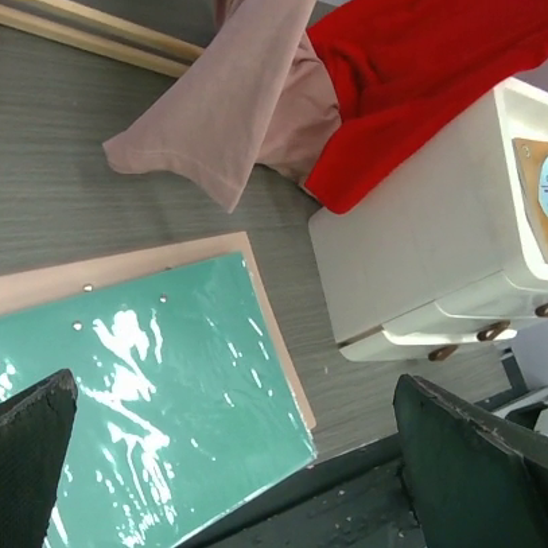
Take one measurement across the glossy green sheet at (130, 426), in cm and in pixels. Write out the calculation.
Real size ≈ 23.4 cm
Opposite edges: (81, 295), (175, 544)
Size in the image = √((175 - 81)² + (544 - 295)²) = 266 px
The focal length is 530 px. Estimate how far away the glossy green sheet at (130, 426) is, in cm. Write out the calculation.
Distance from the camera = focal length × real size / size in the image = 530 × 23.4 / 266 = 46.6 cm
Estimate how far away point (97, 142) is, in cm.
55.9
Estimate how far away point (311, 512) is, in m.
0.551
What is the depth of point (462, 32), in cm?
59.2
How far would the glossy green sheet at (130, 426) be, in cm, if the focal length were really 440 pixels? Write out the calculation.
Distance from the camera = focal length × real size / size in the image = 440 × 23.4 / 266 = 38.7 cm
